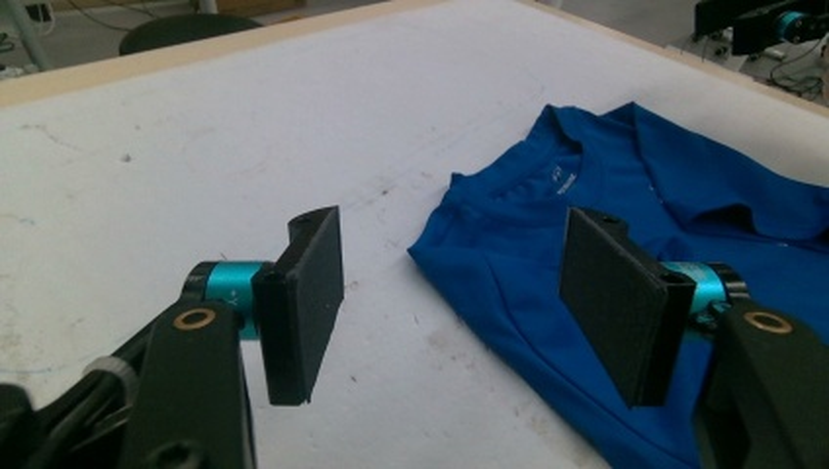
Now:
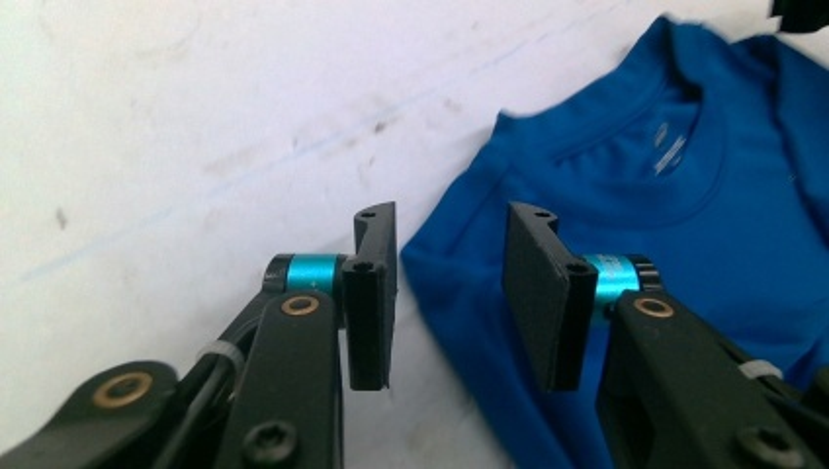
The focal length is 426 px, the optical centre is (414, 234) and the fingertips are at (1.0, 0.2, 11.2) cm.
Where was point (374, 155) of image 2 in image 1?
[384, 207]
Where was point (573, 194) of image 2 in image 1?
[506, 211]
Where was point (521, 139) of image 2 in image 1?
[467, 186]
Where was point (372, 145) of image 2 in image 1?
[382, 202]
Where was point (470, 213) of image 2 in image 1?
[445, 228]
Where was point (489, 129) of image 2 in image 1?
[448, 184]
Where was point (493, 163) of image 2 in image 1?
[452, 199]
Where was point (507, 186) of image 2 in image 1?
[463, 210]
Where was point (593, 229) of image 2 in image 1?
[519, 229]
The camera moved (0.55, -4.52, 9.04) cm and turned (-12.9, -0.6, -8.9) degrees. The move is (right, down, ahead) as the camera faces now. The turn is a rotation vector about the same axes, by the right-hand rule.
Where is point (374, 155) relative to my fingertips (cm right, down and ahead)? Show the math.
In image 1: (384, 207)
Lens distortion: small
With the camera's turn undone = (384, 207) rotated by (12.9, 0.6, 8.9) degrees = (400, 104)
Parallax in y = 104 − 155 = -51 px
Pixels from centre = 104 − 234 = -130 px
Depth = (focal length × move down − pixels from centre × move ahead) ÷ parallax = (426 × (-4.52) − (-130) × 9.04) ÷ (-51) = (-1925.52 − (-1175.2)) ÷ (-51) = -750.32 ÷ (-51) = 14.7 cm
Right of the camera = (x − centre x) × depth ÷ focal length = (374 − 414) × 14.7 ÷ 426 = -1.4 cm
Down from the camera = (y − centre y) × depth ÷ focal length = (155 − 234) × 14.7 ÷ 426 = -2.7 cm
From the fingertips = (right, down, depth) − fingertips = (-1.4, -2.7, 14.7) − (1.0, 0.2, 11.2) = (-2.4, -2.9, 3.5) cm
Is that point where the fingertips would close? no
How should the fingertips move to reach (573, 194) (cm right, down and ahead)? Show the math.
In image 1: (506, 211)
Lens distortion: small
With the camera's turn undone = (506, 211) rotated by (12.9, 0.6, 8.9) degrees = (524, 128)
Parallax in y = 128 − 194 = -66 px
Pixels from centre = 128 − 234 = -106 px
Depth = (focal length × move down − pixels from centre × move ahead) ÷ parallax = (426 × (-4.52) − (-106) × 9.04) ÷ (-66) = (-1925.52 − (-958.24)) ÷ (-66) = -967.28 ÷ (-66) = 14.7 cm
Right of the camera = (x − centre x) × depth ÷ focal length = (573 − 414) × 14.7 ÷ 426 = 5.5 cm
Down from the camera = (y − centre y) × depth ÷ focal length = (194 − 234) × 14.7 ÷ 426 = -1.4 cm
From the fingertips = (right, down, depth) − fingertips = (5.5, -1.4, 14.7) − (1.0, 0.2, 11.2) = (4.5, -1.6, 3.5) cm
Is that point where the fingertips would close? no
